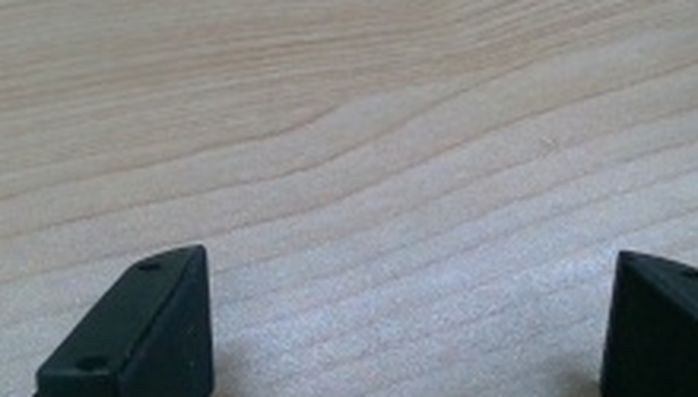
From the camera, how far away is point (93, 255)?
0.121 metres

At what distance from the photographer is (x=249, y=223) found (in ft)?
0.413

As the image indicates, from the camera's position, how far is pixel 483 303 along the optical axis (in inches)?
4.65

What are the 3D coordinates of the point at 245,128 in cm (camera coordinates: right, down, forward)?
(-2.0, -1.4, 13.8)

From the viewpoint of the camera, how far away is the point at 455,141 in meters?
0.138

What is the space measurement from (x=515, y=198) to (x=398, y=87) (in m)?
0.034

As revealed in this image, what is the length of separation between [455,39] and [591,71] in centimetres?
3.0

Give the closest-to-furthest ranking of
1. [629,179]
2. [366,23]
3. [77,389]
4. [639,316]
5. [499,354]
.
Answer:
[77,389]
[639,316]
[499,354]
[629,179]
[366,23]

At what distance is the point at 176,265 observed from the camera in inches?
3.46

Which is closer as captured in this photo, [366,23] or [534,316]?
[534,316]

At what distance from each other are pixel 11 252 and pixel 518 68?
0.106 meters

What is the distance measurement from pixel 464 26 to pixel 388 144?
0.121 feet

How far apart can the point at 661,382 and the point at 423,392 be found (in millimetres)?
39

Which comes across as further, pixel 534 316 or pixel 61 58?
pixel 61 58

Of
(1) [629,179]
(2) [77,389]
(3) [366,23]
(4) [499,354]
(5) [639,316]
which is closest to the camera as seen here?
(2) [77,389]

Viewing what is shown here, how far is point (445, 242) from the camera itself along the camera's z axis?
0.125 m

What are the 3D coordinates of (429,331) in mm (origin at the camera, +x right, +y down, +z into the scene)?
(14, 23, 115)

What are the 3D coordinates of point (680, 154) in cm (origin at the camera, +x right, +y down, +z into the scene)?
(6.5, -0.9, 13.7)

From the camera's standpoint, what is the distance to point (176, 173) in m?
0.132

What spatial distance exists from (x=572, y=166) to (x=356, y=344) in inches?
2.22

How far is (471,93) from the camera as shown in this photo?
0.474 ft

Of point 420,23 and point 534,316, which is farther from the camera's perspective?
point 420,23

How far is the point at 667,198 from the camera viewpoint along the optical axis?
0.432 ft
